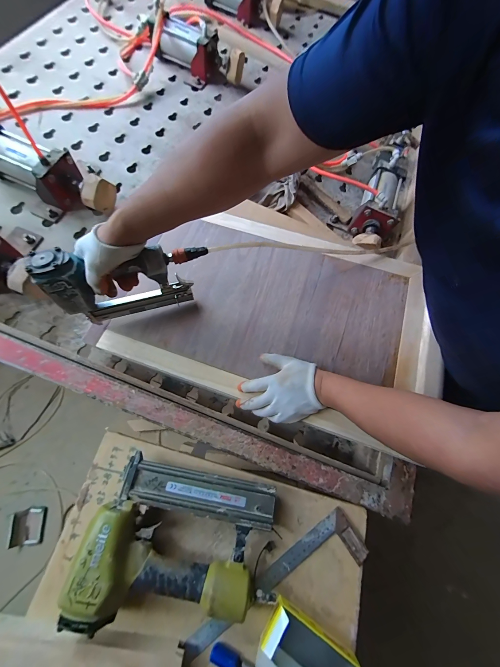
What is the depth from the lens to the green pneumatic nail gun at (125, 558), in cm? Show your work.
Edge pixels: (139, 450), (91, 637)
Real size parallel to the image plane ≈ 28.7 cm
Size in pixels = √((139 − 91)² + (637 − 450)²) = 193 px
Focal length ≈ 250 px
Distance = focal length × real size / size in pixels = 250 × 28.7 / 193 = 37.2 cm
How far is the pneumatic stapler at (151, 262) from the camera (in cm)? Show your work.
Edge pixels: (26, 258), (208, 254)
Real size parallel to the image plane ≈ 32.8 cm
Size in pixels = √((208 − 26)² + (258 − 254)²) = 182 px
Distance = focal length × real size / size in pixels = 250 × 32.8 / 182 = 45.1 cm
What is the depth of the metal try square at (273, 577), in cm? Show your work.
Edge pixels: (181, 666), (352, 523)
Real size parallel to the image plane ≈ 34.0 cm
Size in pixels = √((352 − 181)² + (666 − 523)²) = 223 px
Distance = focal length × real size / size in pixels = 250 × 34.0 / 223 = 38.1 cm
